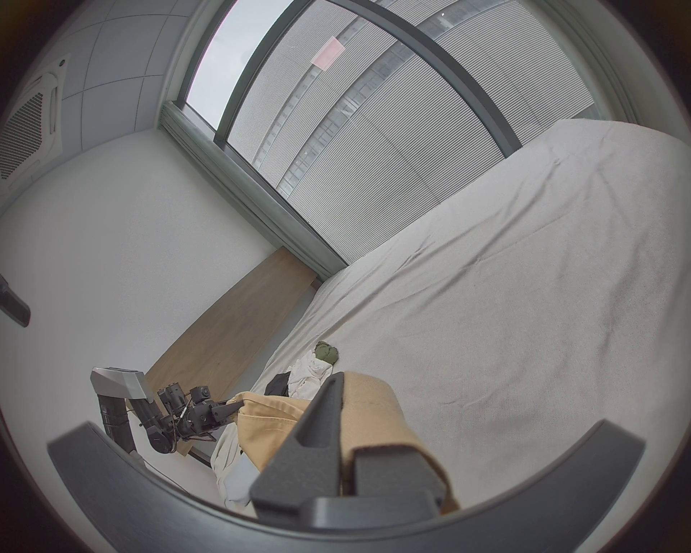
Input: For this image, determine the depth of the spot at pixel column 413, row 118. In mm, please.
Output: Measured from the camera, the spot at pixel column 413, row 118 is 809 millimeters away.
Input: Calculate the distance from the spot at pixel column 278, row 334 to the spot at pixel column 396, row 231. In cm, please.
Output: The distance from the spot at pixel column 278, row 334 to the spot at pixel column 396, row 231 is 103 centimeters.
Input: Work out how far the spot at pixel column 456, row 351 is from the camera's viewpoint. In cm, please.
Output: The depth of the spot at pixel column 456, row 351 is 28 centimeters.
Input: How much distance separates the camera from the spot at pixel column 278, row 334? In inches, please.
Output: In this image, the depth of the spot at pixel column 278, row 334 is roughly 45 inches.
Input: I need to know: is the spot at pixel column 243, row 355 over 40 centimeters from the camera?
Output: yes
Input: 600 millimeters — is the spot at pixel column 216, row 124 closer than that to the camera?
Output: no
